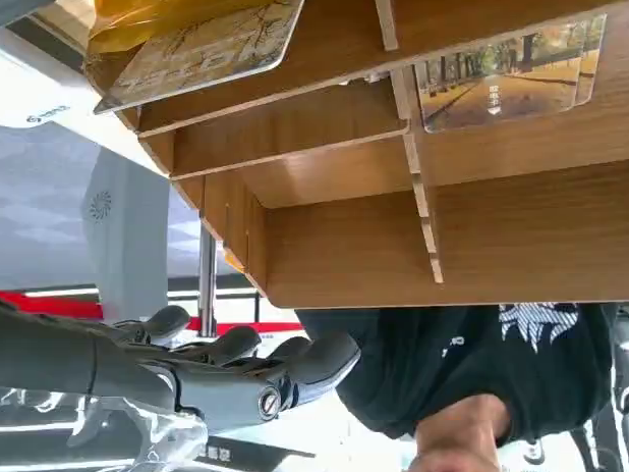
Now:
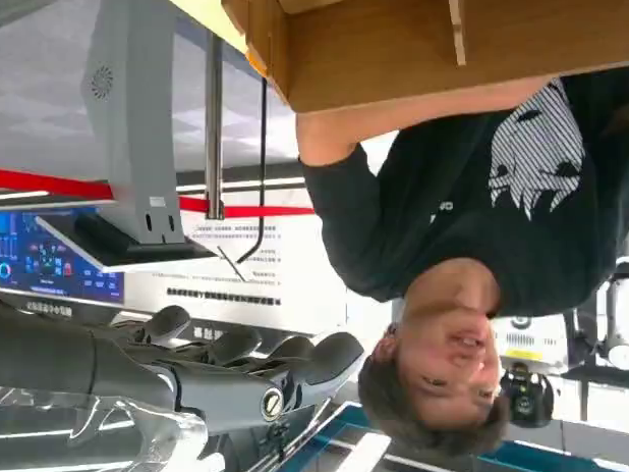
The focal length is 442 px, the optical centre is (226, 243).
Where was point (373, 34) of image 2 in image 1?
[350, 238]
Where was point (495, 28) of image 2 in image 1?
[468, 247]
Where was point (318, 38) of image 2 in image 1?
[297, 236]
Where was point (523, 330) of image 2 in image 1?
[538, 467]
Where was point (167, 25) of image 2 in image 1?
hidden
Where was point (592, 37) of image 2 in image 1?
[563, 268]
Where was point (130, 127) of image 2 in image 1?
[126, 248]
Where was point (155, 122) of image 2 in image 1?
[151, 243]
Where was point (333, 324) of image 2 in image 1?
[333, 443]
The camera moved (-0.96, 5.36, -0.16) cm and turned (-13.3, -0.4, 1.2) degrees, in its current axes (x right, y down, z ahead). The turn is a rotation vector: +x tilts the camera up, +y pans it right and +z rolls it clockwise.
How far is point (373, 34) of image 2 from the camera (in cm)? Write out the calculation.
In image 1: (350, 238)
Lens distortion: small
With the camera's turn undone = (350, 238) rotated by (13.3, 0.4, -1.2) degrees = (356, 130)
Shift in y = 130 - 34 = 96 px
Pixels from centre = 130 - 243 = -113 px
Depth = (focal length * move down - pixels from centre * move ahead) / shift = (442 * 5.36 - (-113) * (-0.16)) / 96 = (2369.12 - 18.08) / 96 = 2351.04 / 96 = 24.5 cm
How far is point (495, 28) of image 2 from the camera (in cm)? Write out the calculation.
In image 1: (468, 247)
Lens distortion: small
With the camera's turn undone = (468, 247) rotated by (13.3, 0.4, -1.2) degrees = (478, 137)
Shift in y = 137 - 28 = 109 px
Pixels from centre = 137 - 243 = -106 px
Depth = (focal length * move down - pixels from centre * move ahead) / shift = (442 * 5.36 - (-106) * (-0.16)) / 109 = (2369.12 - 16.96) / 109 = 2352.16 / 109 = 21.6 cm
